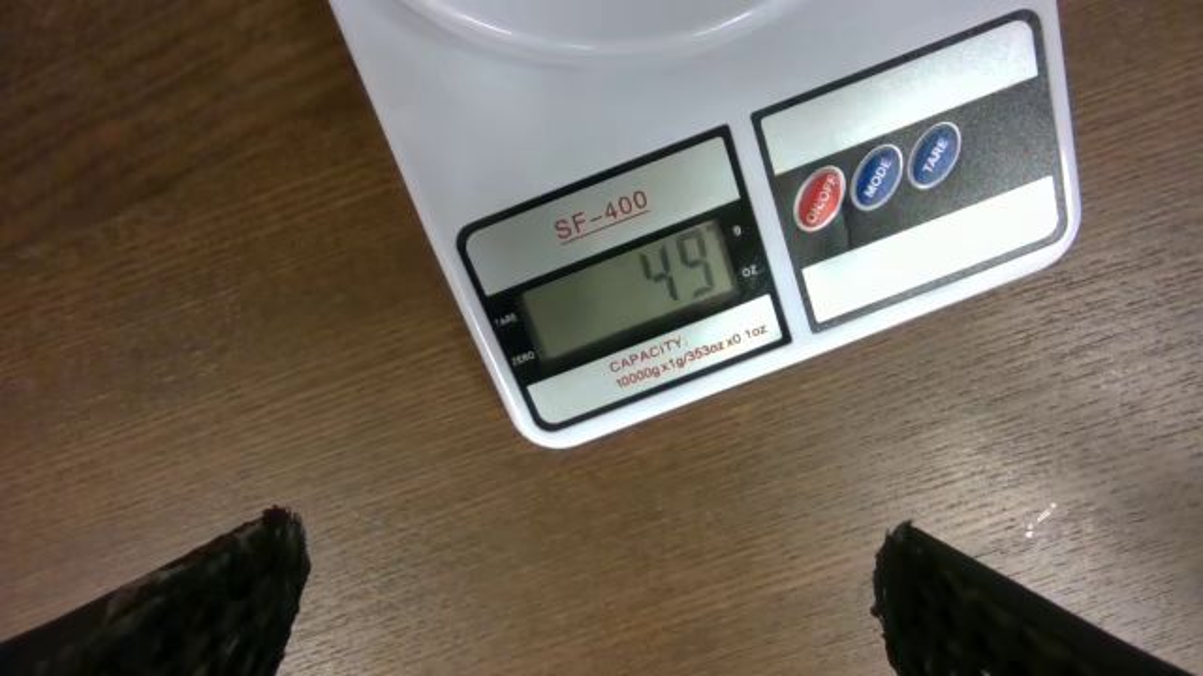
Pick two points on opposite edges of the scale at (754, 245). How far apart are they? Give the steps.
True span ≈ 16.3 cm
Edge pixels: (421, 223), (1079, 223)
Span in the image = 1079 - 421 = 658 px
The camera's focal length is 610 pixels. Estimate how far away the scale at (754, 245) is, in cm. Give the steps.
Depth = focal length * true span / span in the image = 610 * 16.3 / 658 = 15.1 cm
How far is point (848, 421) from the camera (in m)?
0.18
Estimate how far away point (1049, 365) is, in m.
0.17
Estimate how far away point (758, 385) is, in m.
0.17
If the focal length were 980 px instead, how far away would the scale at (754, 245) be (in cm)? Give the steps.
Depth = focal length * true span / span in the image = 980 * 16.3 / 658 = 24.3 cm
